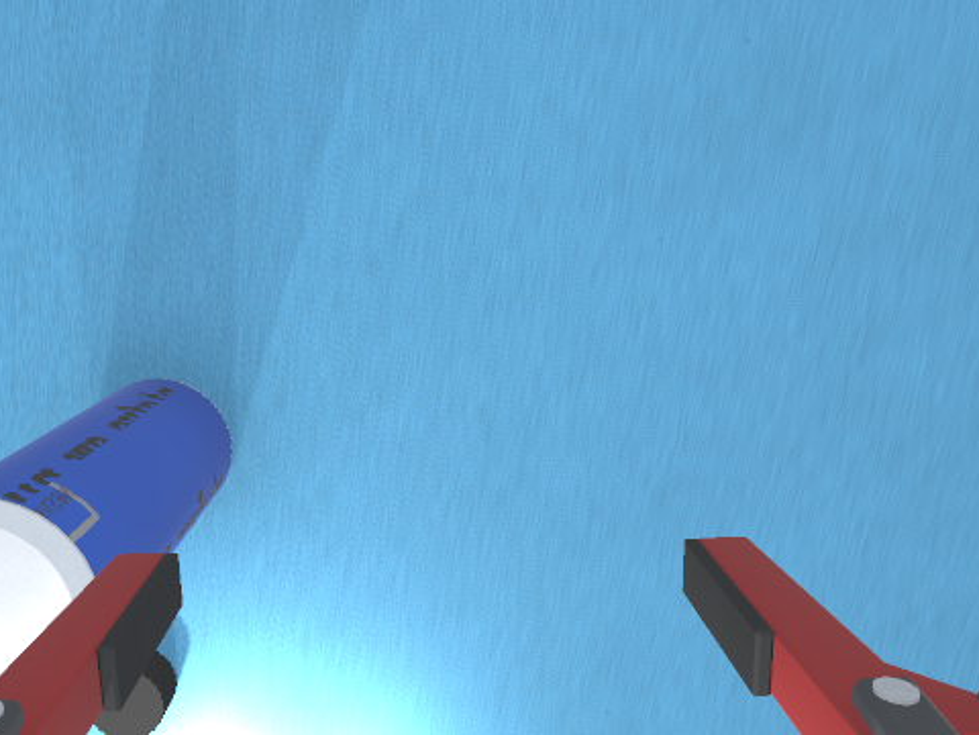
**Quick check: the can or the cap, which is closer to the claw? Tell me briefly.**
The can, it's closer.

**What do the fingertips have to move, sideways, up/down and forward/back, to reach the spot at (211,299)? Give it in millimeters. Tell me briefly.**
78 mm left, 27 mm up and 169 mm forward.

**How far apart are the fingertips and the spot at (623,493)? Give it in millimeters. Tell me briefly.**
The spot at (623,493) is 189 mm away.

